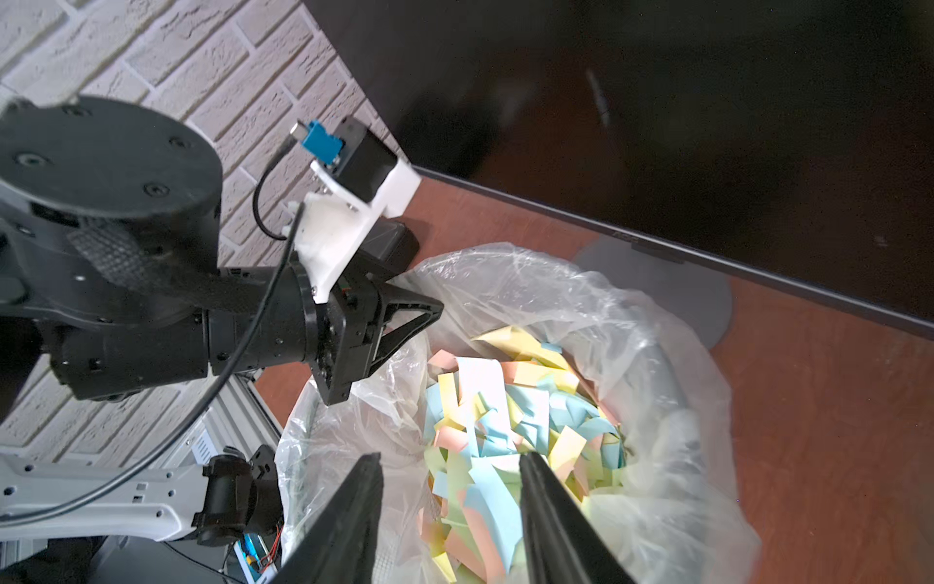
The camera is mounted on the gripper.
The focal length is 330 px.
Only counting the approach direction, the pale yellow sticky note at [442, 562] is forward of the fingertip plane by 8cm.
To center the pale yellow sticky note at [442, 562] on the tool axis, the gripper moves 1cm left and 21cm down.
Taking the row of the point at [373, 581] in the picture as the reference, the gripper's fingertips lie above it.
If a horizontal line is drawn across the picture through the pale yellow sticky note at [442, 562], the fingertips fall above it.
